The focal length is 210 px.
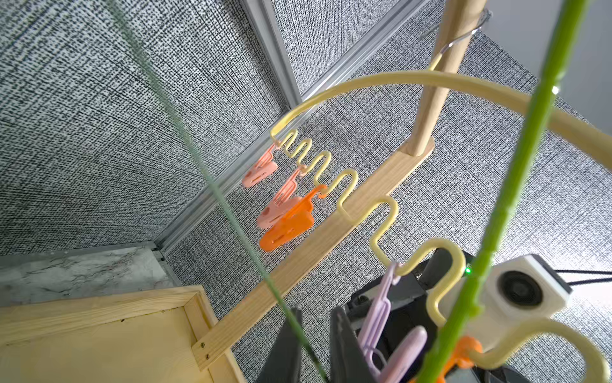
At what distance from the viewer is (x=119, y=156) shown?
12.32 inches

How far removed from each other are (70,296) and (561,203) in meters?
0.919

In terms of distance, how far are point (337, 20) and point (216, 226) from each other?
0.515m

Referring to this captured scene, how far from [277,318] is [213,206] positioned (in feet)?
0.993

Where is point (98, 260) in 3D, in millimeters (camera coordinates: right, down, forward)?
(-368, 104, 364)

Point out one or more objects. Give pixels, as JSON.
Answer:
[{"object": "thin stem", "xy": [215, 193]}, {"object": "pale-yellow clothes hanger", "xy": [381, 78]}]

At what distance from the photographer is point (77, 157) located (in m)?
0.275

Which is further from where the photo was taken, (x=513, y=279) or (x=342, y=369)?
(x=513, y=279)

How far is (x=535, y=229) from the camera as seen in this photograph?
0.471 m

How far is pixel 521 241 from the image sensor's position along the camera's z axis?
1.543 feet

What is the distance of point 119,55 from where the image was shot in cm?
23.3

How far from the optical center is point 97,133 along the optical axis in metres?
0.272

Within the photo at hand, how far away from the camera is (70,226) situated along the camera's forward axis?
0.331 meters

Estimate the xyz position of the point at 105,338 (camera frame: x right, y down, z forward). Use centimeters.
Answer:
(-29.2, 18.8, 30.0)

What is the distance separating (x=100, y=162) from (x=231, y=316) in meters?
0.303

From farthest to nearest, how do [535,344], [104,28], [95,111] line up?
[535,344] > [95,111] > [104,28]

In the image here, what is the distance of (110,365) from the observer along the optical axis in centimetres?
28.5

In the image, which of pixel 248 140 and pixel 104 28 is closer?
pixel 104 28
